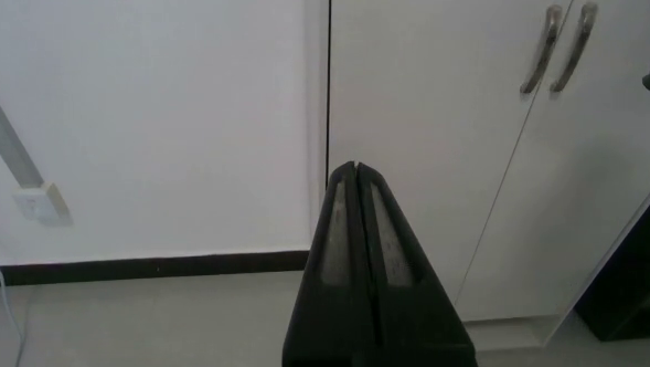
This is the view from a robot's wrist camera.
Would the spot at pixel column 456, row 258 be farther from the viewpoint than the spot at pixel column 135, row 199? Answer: no
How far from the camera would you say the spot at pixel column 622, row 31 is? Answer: From the lens, the spot at pixel column 622, row 31 is about 38.5 centimeters away.
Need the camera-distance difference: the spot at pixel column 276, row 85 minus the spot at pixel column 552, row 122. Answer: Relative to the spot at pixel column 552, row 122, the spot at pixel column 276, row 85 is further back by 21.6 centimeters.
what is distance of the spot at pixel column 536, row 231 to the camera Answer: The estimated depth of the spot at pixel column 536, row 231 from the camera is 54.9 centimeters.
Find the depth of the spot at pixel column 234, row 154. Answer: The spot at pixel column 234, row 154 is at a depth of 72.2 centimeters.
